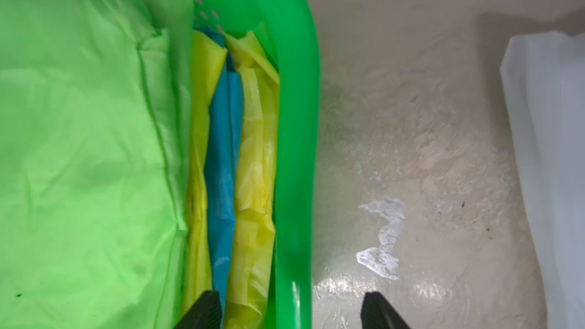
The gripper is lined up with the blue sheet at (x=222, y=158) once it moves 4.8 centimeters to the left and 1.4 centimeters up.
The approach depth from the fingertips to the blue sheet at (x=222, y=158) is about 9.2 centimeters.
